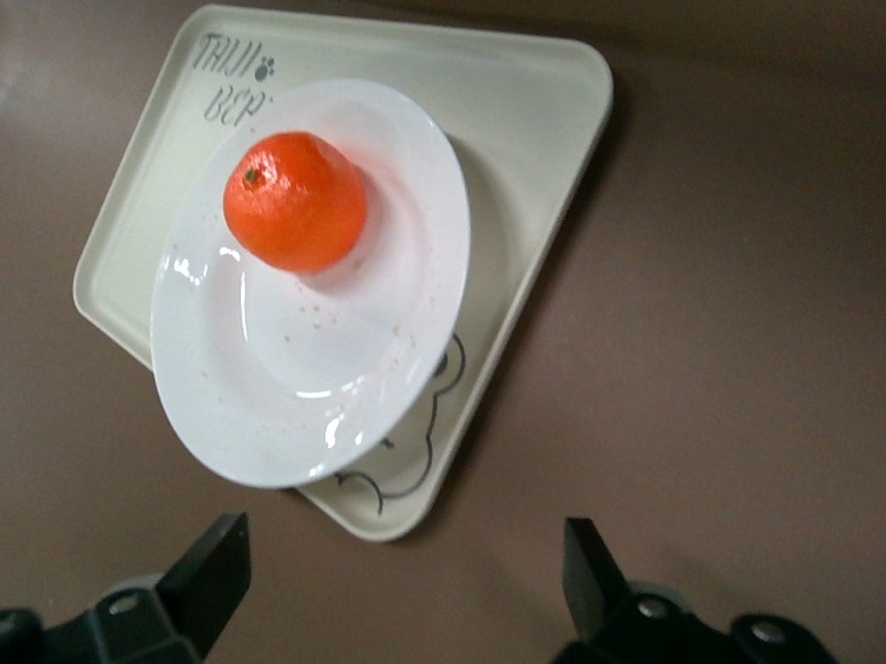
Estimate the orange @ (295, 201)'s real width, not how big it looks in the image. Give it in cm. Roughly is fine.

7

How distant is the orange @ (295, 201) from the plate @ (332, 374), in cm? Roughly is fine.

9

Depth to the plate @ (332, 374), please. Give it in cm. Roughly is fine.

29

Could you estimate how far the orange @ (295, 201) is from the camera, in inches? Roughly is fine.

10

